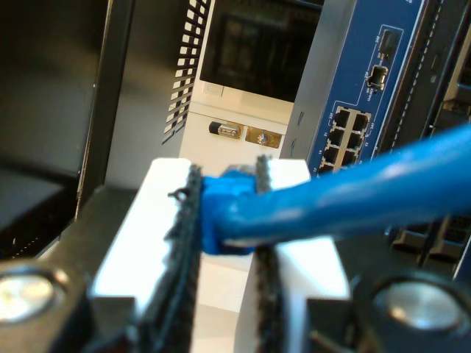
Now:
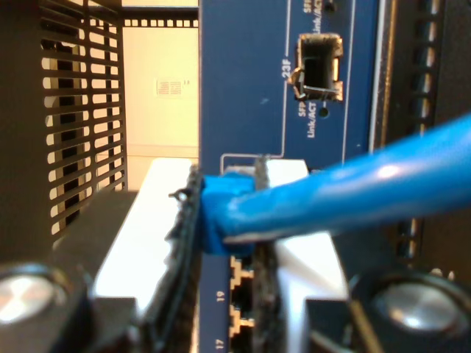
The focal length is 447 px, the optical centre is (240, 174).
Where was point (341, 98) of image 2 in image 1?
[382, 89]
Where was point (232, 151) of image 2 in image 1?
[340, 99]
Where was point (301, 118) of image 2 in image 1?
[367, 93]
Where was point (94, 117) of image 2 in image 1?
[189, 62]
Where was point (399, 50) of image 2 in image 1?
[405, 78]
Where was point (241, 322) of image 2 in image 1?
[325, 163]
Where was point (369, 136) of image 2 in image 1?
[388, 104]
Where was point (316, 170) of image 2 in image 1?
[367, 112]
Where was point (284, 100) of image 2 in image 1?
[363, 85]
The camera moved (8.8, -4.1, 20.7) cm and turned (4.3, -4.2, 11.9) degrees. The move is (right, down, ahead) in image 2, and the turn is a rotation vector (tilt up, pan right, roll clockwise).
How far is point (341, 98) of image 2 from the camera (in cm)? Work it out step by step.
Same point in image 1: (382, 89)
Lens distortion: small
Corrected for the turn = (382, 89) rotated by (-4.3, 4.2, -11.9) degrees = (399, 90)
Shift in x = 399 - 341 = 58 px
Pixels from centre = 399 - 240 = 159 px
Depth = (focal length * move right - pixels from centre * move ahead) / shift = (447 * 8.8 - 159 * 20.7) / 58 = (3933.6 - 3291.3) / 58 = 642.3 / 58 = 11.1 cm
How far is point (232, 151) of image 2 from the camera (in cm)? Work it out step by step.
Same point in image 1: (340, 99)
Lens distortion: small
Corrected for the turn = (340, 99) rotated by (-4.3, 4.2, -11.9) degrees = (359, 109)
Shift in x = 359 - 232 = 127 px
Pixels from centre = 359 - 240 = 119 px
Depth = (focal length * move right - pixels from centre * move ahead) / shift = (447 * 8.8 - 119 * 20.7) / 127 = (3933.6 - 2463.3) / 127 = 1470.3 / 127 = 11.6 cm
